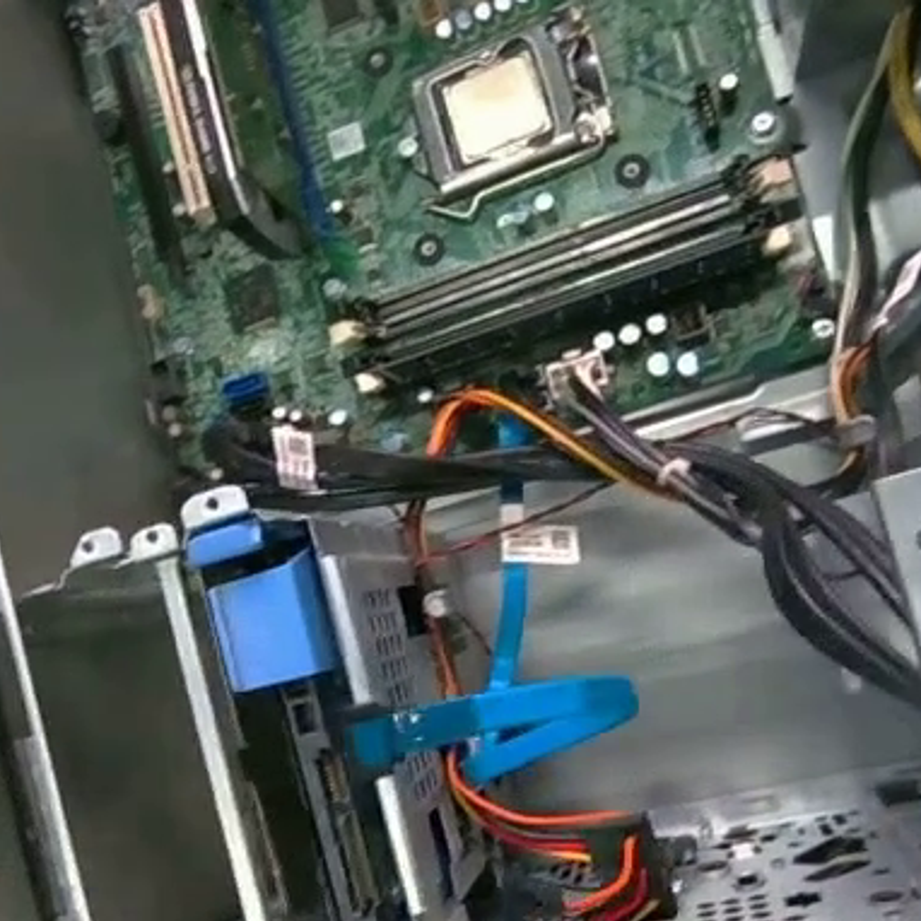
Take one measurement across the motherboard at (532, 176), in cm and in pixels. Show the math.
Real size ≈ 24.9 cm
Edges: (132, 244), (788, 133)
Apparent size = √((788 − 132)² + (244 − 133)²) = 665 px
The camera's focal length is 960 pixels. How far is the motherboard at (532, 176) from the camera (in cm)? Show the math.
Distance from the camera = focal length × real size / apparent size = 960 × 24.9 / 665 = 35.9 cm
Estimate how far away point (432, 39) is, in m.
0.35
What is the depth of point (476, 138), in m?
0.34
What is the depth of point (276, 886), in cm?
23.3
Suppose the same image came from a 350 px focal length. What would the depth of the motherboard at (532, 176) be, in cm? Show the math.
Distance from the camera = focal length × real size / apparent size = 350 × 24.9 / 665 = 13.1 cm
